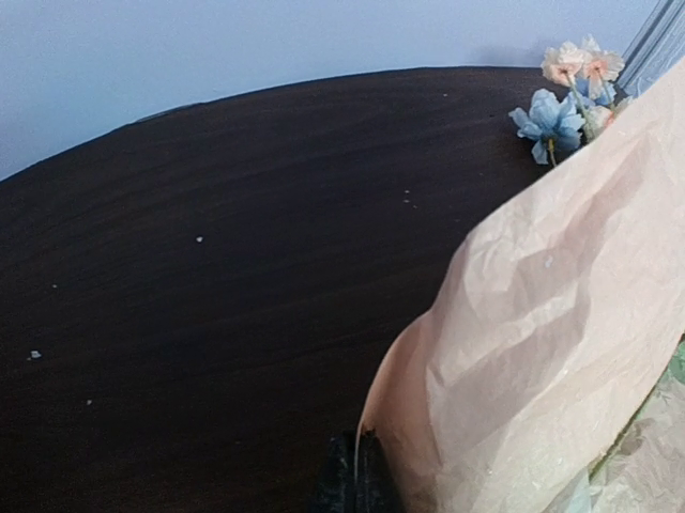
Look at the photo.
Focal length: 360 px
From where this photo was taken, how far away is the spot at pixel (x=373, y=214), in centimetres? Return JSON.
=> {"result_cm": 23.5}
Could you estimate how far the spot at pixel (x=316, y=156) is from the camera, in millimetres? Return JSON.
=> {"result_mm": 251}
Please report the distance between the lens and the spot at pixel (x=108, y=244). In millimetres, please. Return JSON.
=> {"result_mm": 203}
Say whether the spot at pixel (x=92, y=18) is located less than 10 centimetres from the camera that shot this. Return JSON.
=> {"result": false}
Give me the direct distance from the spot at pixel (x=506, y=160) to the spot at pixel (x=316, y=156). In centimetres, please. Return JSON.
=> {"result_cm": 16.0}
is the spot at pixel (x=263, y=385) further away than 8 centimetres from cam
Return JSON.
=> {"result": true}
